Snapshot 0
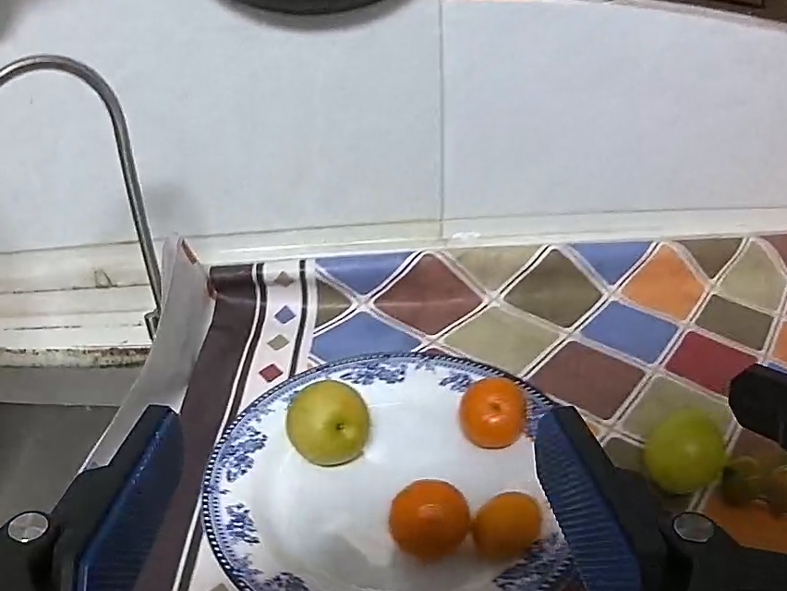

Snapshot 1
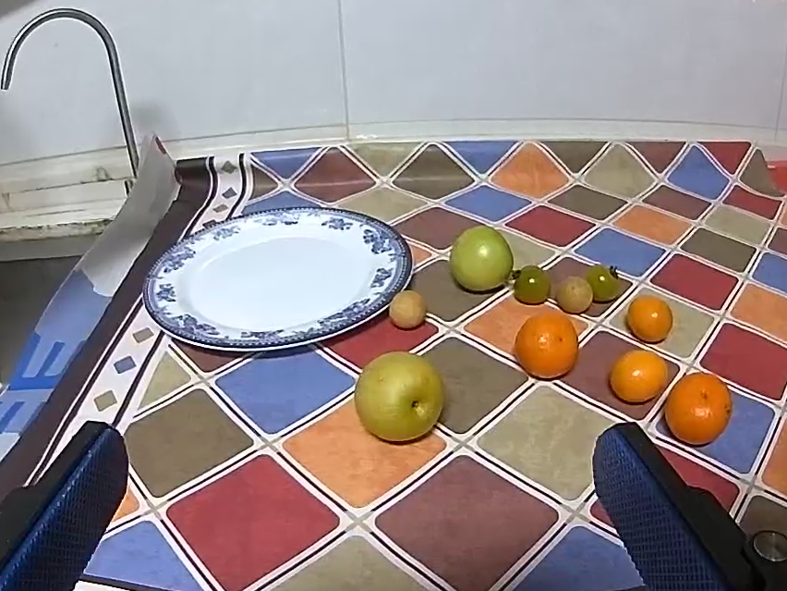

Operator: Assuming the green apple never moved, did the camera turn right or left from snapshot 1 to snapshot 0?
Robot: right
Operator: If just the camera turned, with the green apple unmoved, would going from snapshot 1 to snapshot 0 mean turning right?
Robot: yes
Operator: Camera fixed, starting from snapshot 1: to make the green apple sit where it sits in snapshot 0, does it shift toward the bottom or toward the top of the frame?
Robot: toward the bottom
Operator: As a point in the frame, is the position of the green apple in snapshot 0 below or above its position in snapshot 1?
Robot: below
